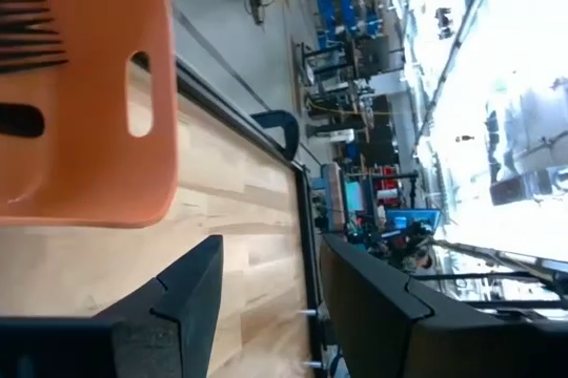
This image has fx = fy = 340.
What does the arm have to do, in the gripper's frame, to bring its fingertips to the thin black utensil located at (15, 120) (centimetres)? Number only. Positive means right and up and forward. [-12.8, 3.1, 7.8]
